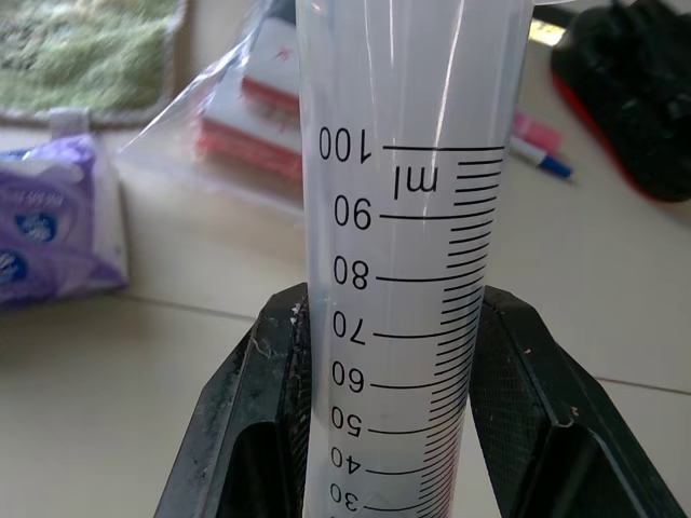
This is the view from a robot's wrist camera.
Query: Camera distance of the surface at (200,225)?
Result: Roughly 31.1 cm
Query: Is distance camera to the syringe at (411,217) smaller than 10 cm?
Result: Yes
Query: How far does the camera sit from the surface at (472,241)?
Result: Roughly 7.0 cm
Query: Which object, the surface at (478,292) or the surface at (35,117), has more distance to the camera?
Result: The surface at (35,117)
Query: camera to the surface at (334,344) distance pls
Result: Roughly 7.8 cm
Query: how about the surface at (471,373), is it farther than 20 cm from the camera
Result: No
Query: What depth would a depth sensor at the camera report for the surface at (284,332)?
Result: Roughly 7.3 cm
